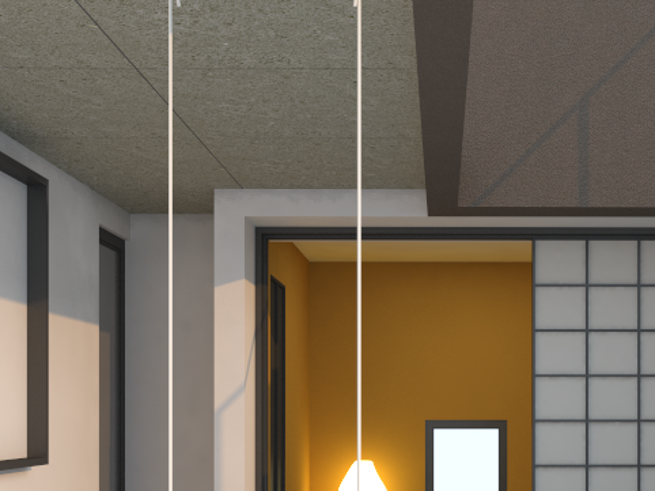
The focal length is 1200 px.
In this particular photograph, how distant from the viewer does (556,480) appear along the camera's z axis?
22.0ft

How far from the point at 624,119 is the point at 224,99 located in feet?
7.71

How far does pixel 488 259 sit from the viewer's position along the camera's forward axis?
31.0 ft

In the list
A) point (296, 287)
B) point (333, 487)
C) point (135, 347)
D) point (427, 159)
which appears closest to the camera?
point (427, 159)

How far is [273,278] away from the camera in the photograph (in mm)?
7678

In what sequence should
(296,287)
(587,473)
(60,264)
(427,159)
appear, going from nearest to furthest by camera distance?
(427,159) < (60,264) < (587,473) < (296,287)

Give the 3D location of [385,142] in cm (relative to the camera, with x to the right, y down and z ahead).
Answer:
(26, -45, 543)

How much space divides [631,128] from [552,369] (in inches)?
58.0

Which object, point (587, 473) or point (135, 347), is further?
point (135, 347)

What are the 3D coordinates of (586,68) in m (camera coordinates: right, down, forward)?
(1.33, -0.90, 6.22)

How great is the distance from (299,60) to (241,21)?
1.41 ft

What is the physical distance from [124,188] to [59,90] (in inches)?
77.5

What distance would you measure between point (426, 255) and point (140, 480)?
304cm

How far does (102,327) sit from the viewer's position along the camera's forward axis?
701 centimetres

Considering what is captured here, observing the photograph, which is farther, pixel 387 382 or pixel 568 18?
pixel 387 382

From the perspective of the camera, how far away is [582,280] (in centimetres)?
684

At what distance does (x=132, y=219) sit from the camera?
24.6 feet

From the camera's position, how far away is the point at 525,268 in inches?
377

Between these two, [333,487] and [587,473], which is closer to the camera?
[587,473]

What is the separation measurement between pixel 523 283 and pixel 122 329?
140 inches

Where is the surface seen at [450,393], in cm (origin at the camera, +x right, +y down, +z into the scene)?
(97, 117, 949)

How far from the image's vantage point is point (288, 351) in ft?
27.4

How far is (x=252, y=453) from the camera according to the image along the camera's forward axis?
667 cm
